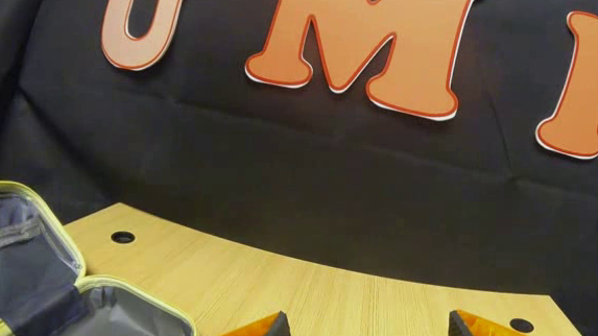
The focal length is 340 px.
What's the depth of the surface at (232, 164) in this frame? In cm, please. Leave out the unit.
60.1
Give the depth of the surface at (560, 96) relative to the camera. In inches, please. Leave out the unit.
16.0
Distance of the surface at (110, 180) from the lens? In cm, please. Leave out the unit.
70.3
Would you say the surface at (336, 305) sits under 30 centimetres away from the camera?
no
